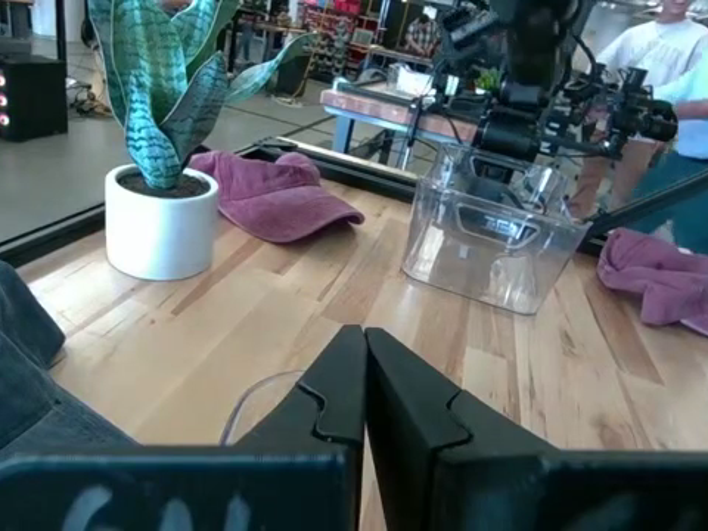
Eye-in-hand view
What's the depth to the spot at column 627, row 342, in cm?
roughly 49.8 cm
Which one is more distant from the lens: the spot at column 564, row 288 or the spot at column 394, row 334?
the spot at column 564, row 288
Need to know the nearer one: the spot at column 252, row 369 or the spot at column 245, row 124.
the spot at column 252, row 369
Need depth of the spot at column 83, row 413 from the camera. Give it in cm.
roughly 23.8 cm
